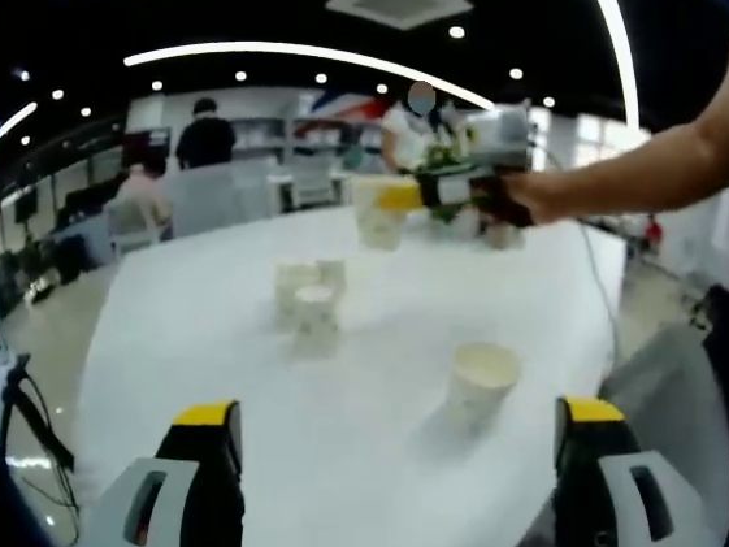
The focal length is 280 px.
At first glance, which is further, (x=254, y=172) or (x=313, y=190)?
(x=313, y=190)

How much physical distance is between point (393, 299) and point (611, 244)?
4.723ft

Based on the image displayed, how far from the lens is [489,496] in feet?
0.570

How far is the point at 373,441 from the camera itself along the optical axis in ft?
0.809

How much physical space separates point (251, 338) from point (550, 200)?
453 millimetres

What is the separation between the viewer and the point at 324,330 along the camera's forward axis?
359 millimetres

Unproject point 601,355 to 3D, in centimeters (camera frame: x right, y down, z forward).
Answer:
(40.7, 13.9, 33.4)

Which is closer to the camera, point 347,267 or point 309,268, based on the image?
point 309,268

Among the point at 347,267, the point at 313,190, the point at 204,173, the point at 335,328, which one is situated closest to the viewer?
the point at 335,328

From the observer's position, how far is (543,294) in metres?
0.542

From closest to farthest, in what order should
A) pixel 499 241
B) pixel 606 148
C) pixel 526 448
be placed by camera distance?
pixel 526 448
pixel 499 241
pixel 606 148

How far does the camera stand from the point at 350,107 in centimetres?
538.9

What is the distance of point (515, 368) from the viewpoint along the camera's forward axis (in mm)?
226

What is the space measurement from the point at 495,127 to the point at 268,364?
1.334 feet

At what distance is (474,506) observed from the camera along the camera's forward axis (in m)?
0.168

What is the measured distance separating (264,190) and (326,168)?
213.4 cm

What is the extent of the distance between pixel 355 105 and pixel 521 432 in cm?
657.0

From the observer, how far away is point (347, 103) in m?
5.330

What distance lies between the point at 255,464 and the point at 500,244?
860mm

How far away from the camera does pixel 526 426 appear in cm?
24.3

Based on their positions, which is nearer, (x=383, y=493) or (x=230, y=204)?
(x=383, y=493)

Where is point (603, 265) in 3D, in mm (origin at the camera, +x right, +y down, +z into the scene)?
(888, -42, 751)

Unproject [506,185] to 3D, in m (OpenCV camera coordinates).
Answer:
(0.155, -0.100, 0.268)
